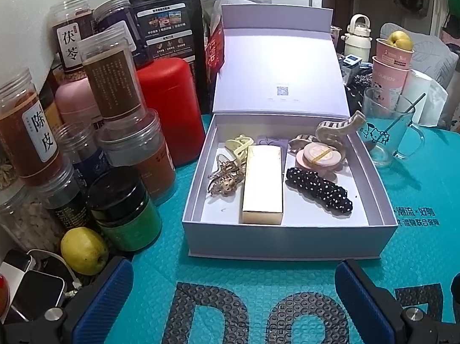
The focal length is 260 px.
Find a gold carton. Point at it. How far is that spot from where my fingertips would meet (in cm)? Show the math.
Where the fingertips would meet: at (230, 253), depth: about 13.1 cm
Gold carton: at (262, 202), depth: about 28.0 cm
Ahead = object depth - fingertip depth = 28.0 - 13.1 = 14.9 cm
Right of the fingertips: about 3.4 cm
Down from the fingertips: about -1.7 cm
Straight-line distance = sqrt(ahead^2 + right^2 + down^2) = sqrt(14.9^2 + 3.4^2 + (-1.7)^2) = 15.4 cm
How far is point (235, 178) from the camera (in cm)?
35.3
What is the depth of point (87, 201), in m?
0.251
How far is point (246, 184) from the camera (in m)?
0.295
